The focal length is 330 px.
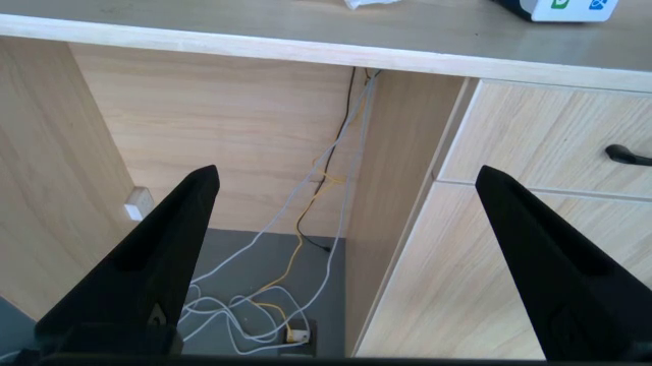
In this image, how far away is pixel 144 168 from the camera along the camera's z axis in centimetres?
104.8

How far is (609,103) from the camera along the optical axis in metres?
0.297

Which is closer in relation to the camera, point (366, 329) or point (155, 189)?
point (366, 329)

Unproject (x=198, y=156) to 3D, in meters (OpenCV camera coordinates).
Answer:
(-0.387, -0.104, 1.002)

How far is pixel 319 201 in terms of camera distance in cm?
111.9

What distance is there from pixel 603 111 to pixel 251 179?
905 mm

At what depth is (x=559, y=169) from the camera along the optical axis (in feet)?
1.166

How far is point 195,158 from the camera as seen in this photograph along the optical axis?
3.312 feet

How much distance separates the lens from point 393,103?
1.973ft

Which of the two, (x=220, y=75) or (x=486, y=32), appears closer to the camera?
(x=486, y=32)

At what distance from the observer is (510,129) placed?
321 mm

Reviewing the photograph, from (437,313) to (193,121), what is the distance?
0.761 m

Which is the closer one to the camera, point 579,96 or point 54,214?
point 579,96

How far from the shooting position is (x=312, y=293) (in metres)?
1.107

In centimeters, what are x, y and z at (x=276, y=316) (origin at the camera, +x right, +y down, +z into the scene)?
(-16.2, 39.4, 105.9)

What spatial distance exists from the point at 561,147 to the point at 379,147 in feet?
1.290

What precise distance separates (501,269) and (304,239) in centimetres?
80.2

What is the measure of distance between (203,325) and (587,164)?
1.048 m

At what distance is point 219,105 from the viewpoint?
0.872 m

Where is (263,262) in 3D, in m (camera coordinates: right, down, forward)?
(-0.224, 0.248, 1.166)

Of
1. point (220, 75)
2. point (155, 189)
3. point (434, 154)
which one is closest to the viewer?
point (434, 154)

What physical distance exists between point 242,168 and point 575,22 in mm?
858

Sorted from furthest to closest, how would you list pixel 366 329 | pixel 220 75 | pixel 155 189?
1. pixel 155 189
2. pixel 220 75
3. pixel 366 329
